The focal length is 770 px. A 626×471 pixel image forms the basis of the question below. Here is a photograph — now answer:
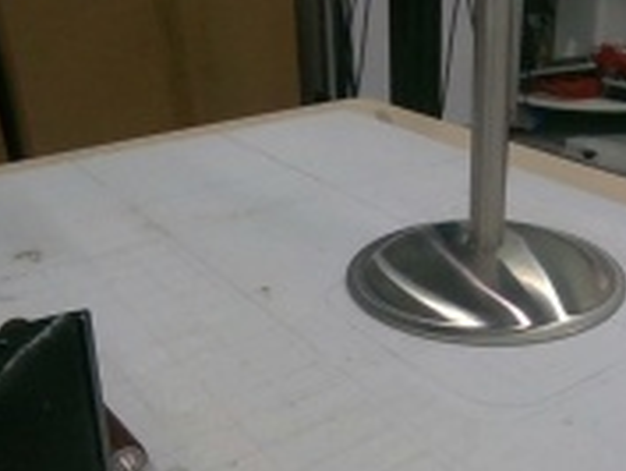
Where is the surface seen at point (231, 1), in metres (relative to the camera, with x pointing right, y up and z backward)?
(-0.199, 0.586, -2.035)

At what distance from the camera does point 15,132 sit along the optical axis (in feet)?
6.356

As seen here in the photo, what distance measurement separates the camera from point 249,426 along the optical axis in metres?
0.301

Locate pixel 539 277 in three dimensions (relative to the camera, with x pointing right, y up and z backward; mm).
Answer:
(116, -22, -383)

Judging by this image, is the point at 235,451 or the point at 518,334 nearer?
the point at 235,451

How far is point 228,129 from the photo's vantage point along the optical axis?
0.765m

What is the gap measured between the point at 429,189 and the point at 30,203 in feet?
0.918

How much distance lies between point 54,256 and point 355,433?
0.835 ft

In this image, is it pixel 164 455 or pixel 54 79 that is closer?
pixel 164 455

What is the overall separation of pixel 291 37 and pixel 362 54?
0.506m

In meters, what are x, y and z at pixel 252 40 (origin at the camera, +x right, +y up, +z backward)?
(-0.151, 0.504, -2.092)

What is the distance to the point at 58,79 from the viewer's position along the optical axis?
74.19 inches

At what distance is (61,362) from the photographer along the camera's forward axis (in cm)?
8.8

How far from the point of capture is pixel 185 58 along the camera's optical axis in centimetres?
201.6

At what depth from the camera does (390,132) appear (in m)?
0.683

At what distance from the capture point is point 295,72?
2.181 meters

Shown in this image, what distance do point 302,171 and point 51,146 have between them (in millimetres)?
1463

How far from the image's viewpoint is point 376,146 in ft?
2.126

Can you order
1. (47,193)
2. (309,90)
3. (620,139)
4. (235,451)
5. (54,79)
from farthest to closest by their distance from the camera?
(620,139)
(309,90)
(54,79)
(47,193)
(235,451)

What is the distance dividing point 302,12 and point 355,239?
1852 mm

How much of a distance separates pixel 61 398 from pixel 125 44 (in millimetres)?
1955

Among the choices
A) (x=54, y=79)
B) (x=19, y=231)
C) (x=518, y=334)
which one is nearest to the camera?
(x=518, y=334)

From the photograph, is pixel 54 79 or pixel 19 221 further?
pixel 54 79
